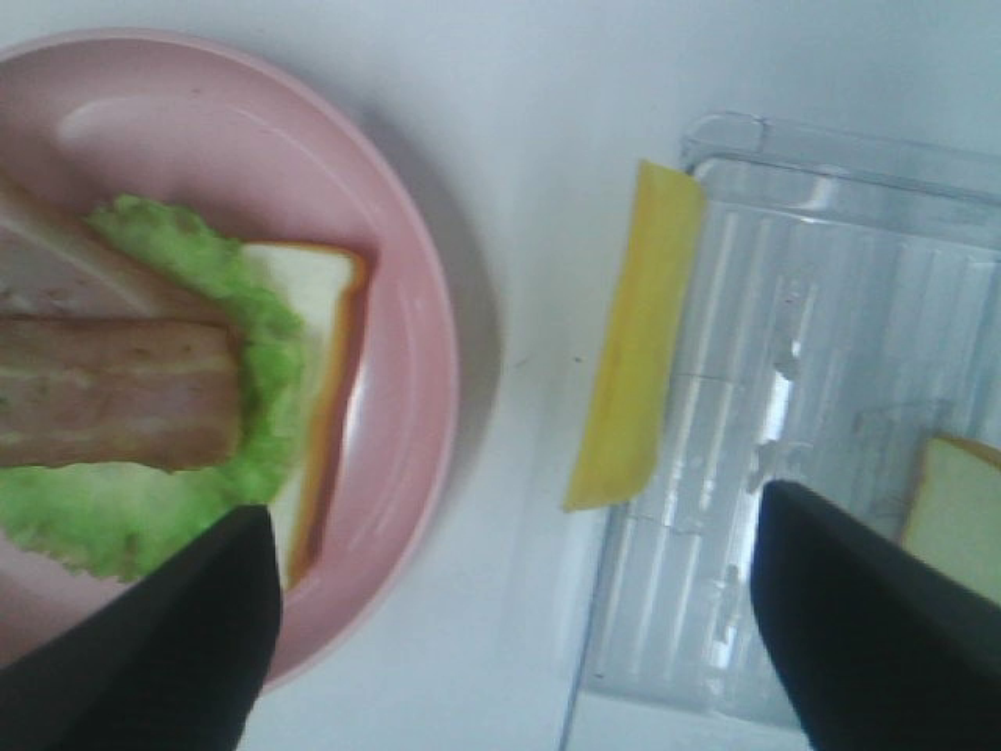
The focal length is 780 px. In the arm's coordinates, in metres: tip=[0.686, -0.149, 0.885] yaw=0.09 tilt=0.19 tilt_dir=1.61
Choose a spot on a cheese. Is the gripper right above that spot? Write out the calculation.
Cheese: at (640, 355)
Where the gripper would land: (486, 367)
Gap right in the image ≈ 0.037 m
Gap up in the image ≈ 0.017 m
Image right, in the arm's axes = (cos(yaw), sin(yaw)) = (cos(0.09), sin(0.09)) = (0.996, 0.090)
Image up, in the arm's axes = (-sin(yaw), cos(yaw)) = (-0.090, 0.996)
Move = gap right · image right + gap up · image up = 0.037 · (0.996, 0.090) + 0.017 · (-0.090, 0.996) = (0.035, 0.020) m
Target = tip + move = (0.686, -0.149) + (0.035, 0.020) = (0.721, -0.129) m
Length of the move = √(0.035² + 0.020²) = 0.040 m
Lined up (within 0.02 m)? 0.040 ≥ 0.02, so no
